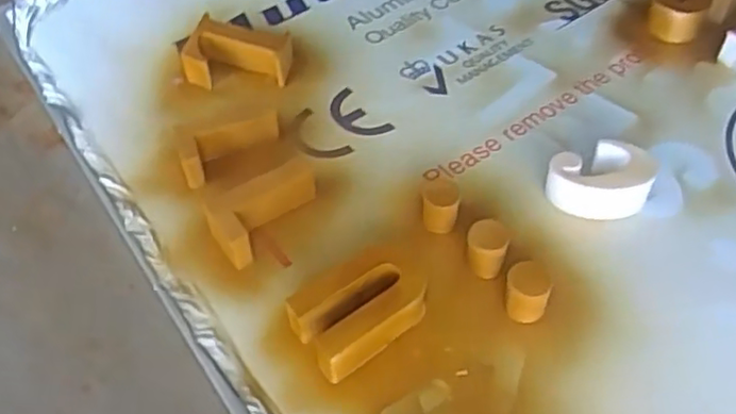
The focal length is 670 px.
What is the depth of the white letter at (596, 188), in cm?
64.3
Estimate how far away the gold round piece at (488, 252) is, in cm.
59.2
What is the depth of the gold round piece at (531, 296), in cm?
56.2
